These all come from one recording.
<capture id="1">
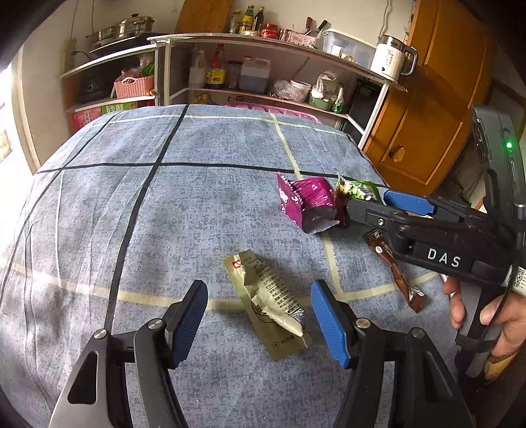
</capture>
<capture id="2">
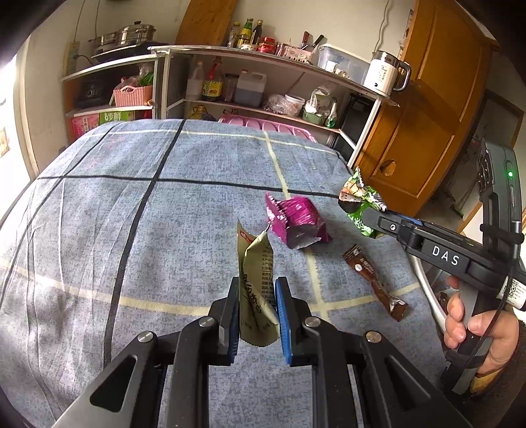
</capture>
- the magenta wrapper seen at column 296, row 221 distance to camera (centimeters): 18
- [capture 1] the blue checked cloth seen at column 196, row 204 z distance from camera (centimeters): 17
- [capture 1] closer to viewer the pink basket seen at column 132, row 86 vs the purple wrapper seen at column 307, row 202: purple wrapper
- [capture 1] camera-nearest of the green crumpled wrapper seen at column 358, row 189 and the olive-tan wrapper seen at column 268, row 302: olive-tan wrapper
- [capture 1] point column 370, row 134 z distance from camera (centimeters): 99
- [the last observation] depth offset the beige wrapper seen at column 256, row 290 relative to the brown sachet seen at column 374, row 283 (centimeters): -7
